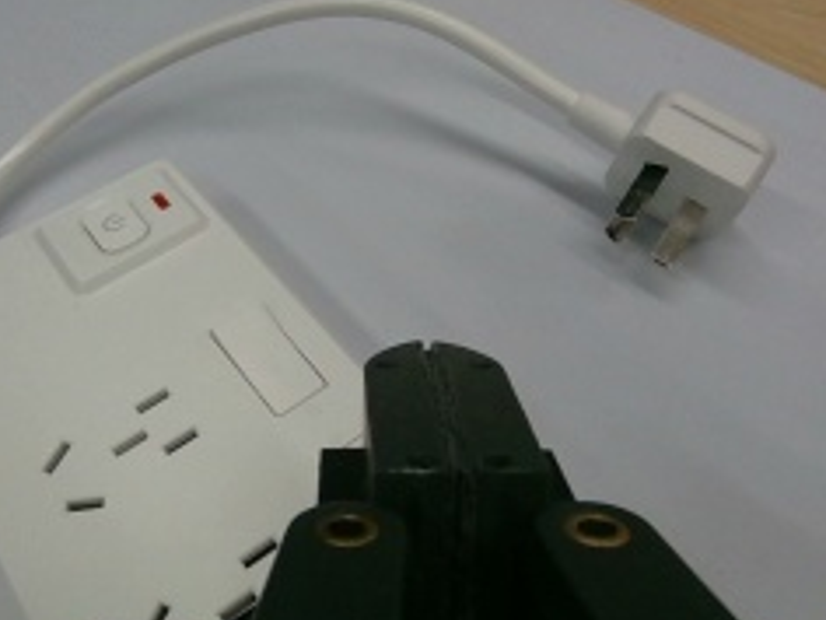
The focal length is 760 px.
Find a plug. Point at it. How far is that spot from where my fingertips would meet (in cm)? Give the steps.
Where the fingertips would meet: pixel (423, 401), depth ~ 11.2 cm
Plug: pixel (694, 155), depth ~ 19.5 cm
Forward = object depth - fingertip depth = 19.5 - 11.2 = 8.3 cm
Right of the fingertips ~ 7.6 cm
Down from the fingertips ~ -5.8 cm
Total distance = sqrt(forward**2 + right**2 + down**2) = sqrt(8.3**2 + 7.6**2 + (-5.8)**2) = 12.7 cm
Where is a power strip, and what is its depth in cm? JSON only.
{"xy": [138, 387], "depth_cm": 17.2}
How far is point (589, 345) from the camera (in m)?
0.204
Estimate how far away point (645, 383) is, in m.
0.196
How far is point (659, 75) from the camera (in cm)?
26.7
